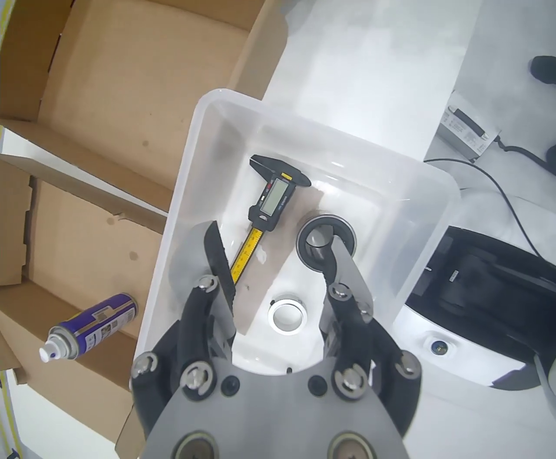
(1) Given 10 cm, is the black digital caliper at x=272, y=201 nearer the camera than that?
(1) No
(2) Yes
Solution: (1) No
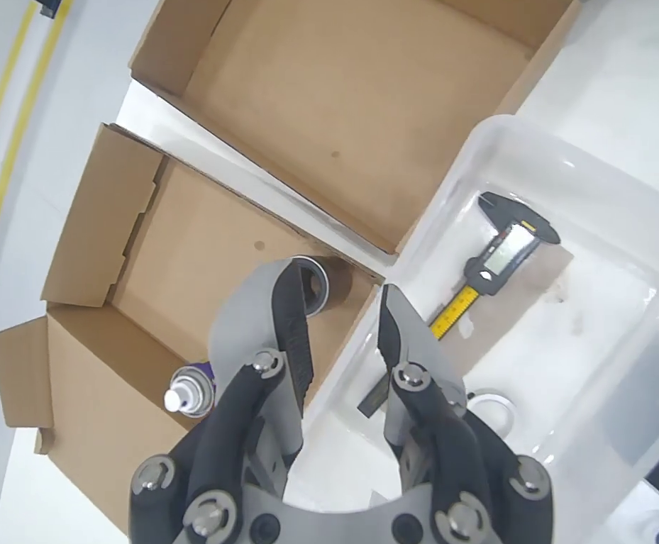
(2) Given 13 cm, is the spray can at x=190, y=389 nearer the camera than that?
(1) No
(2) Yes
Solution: (1) No
